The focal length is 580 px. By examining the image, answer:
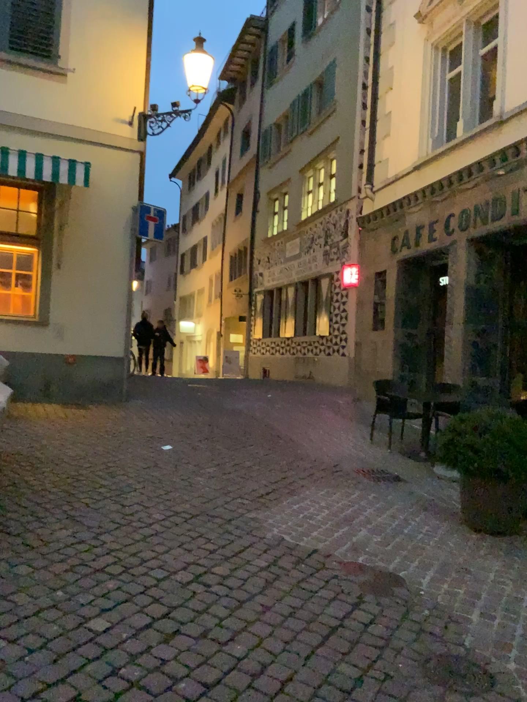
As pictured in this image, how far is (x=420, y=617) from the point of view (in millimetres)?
2916

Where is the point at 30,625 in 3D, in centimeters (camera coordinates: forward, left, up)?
(245, 98, -119)

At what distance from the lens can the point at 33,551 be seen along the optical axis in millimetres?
3164

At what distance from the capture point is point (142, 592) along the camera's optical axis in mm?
2852

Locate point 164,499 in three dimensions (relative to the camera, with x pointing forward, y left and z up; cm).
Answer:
(430, 72, -115)

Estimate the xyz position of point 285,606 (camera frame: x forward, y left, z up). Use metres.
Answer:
(2.88, -0.11, -1.30)

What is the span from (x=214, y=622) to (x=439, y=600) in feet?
4.12

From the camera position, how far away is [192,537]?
3.62 m

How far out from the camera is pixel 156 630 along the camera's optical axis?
100.0 inches

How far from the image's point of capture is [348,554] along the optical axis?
11.9ft

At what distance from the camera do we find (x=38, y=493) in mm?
4102

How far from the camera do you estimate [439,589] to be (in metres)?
3.24

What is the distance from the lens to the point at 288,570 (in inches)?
130

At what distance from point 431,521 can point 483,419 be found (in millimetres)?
865
